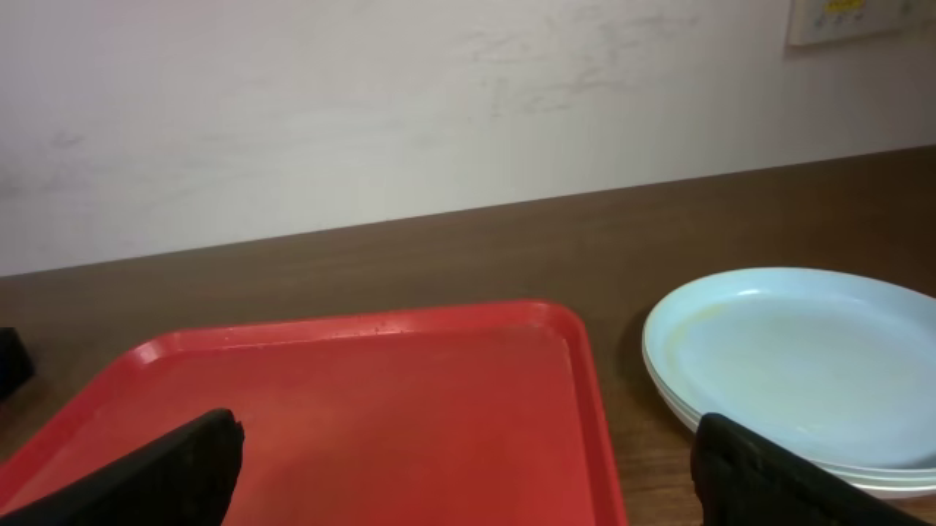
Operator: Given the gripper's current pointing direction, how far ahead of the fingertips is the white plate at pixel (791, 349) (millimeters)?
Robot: About 194 mm, forward only.
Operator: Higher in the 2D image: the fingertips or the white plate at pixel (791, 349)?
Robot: The white plate at pixel (791, 349) is higher in the 2D image.
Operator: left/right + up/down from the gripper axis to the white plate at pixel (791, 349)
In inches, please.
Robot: Shift 8.7 in right and 4.5 in down.
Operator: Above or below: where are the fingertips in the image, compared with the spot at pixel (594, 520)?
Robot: The fingertips appear above the spot at pixel (594, 520) in the image.
